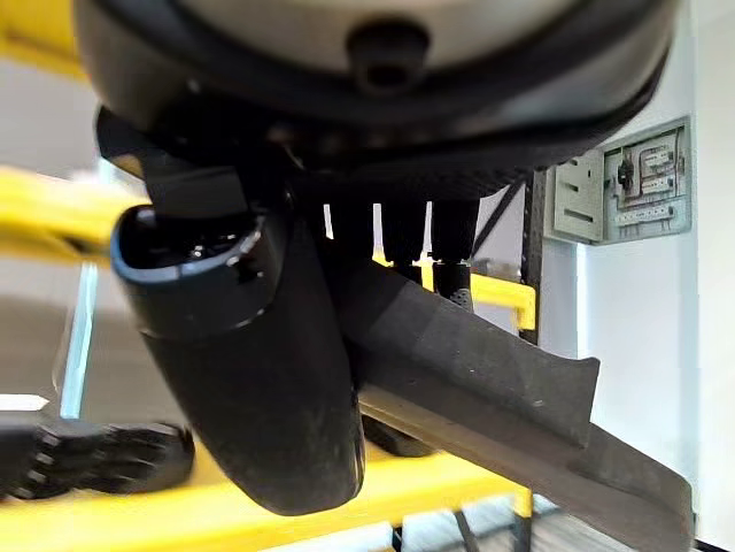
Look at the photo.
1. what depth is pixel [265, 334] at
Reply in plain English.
The z-distance from the camera to pixel [265, 334] is 6.4 cm.
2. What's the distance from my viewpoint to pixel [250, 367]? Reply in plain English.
The distance from the camera to pixel [250, 367] is 6.6 cm.
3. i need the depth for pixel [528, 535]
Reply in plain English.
The distance between the camera and pixel [528, 535] comes out to 70.3 cm.
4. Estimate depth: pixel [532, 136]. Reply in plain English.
Pixel [532, 136] has a depth from the camera of 5.6 cm.
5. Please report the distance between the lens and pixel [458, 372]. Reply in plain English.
From the lens, pixel [458, 372] is about 8.6 cm away.
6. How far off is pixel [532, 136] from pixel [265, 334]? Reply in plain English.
From pixel [265, 334] to pixel [532, 136] it is 5.7 cm.
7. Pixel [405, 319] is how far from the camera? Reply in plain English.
In camera coordinates, pixel [405, 319] has a depth of 8.8 cm.
